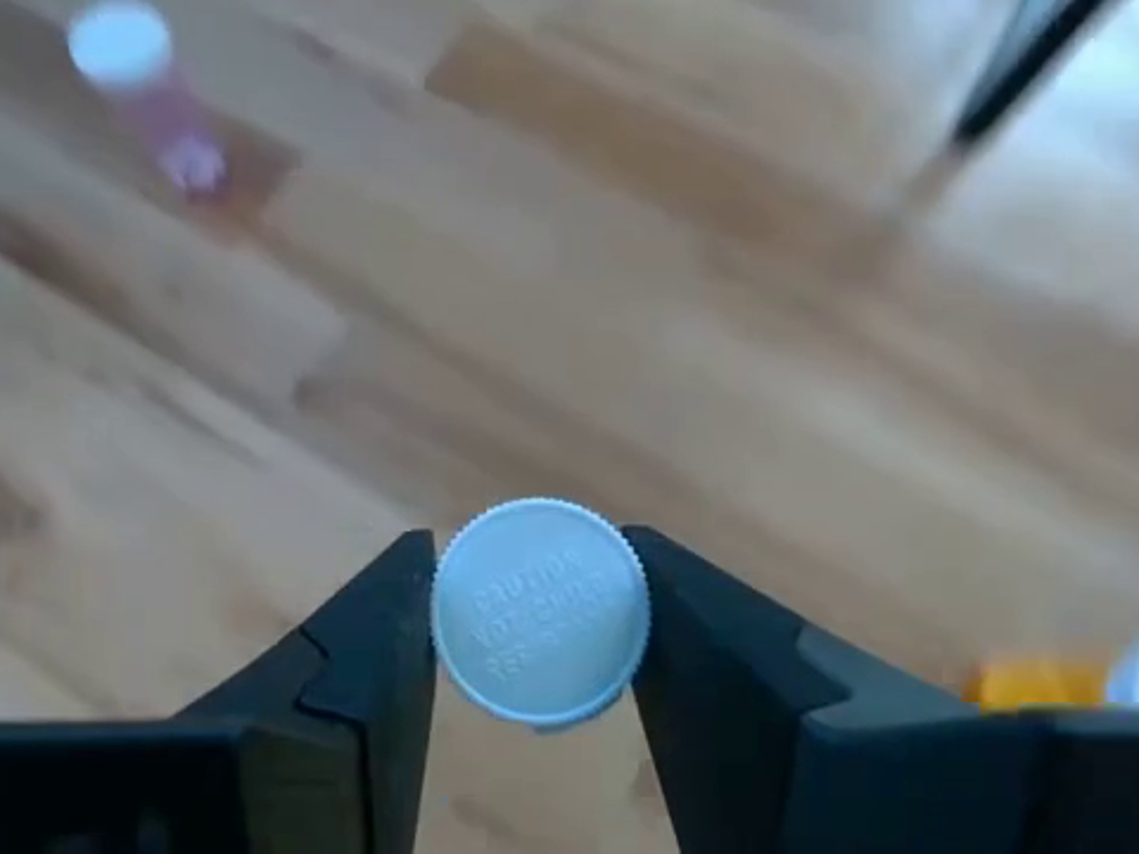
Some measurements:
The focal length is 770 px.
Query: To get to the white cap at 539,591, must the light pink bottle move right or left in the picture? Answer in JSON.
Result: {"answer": "right"}
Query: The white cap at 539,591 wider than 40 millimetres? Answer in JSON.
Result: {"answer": false}
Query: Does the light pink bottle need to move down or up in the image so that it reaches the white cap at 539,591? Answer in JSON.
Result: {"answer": "down"}
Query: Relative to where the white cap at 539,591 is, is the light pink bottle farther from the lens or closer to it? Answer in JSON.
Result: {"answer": "farther"}
